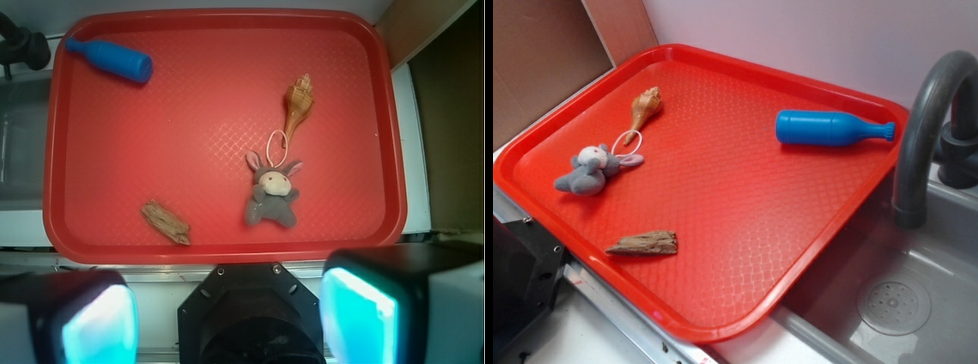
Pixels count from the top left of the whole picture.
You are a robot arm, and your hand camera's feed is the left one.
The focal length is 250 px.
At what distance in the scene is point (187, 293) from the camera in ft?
0.89

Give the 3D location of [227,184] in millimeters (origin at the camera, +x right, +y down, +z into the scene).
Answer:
(-3, -1, 282)

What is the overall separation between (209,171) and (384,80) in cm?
23.5

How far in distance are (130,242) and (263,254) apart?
147 millimetres

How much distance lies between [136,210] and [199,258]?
0.293 ft

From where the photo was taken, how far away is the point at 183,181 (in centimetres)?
28.2

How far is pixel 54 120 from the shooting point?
0.28 m

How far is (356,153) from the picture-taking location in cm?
28.9

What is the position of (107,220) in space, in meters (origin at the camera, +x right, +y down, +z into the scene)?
(-0.139, 0.039, 0.278)

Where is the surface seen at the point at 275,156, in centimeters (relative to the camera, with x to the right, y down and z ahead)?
(5.1, -3.3, 28.2)

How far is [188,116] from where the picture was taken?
290mm

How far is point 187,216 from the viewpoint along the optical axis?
27.7 centimetres

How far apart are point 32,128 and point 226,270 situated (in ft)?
0.99

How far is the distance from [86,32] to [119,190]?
21.0 cm

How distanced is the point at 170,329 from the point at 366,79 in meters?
0.37

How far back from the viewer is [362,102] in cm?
29.4

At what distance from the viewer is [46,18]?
0.964 ft

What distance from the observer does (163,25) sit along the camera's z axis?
0.30 metres
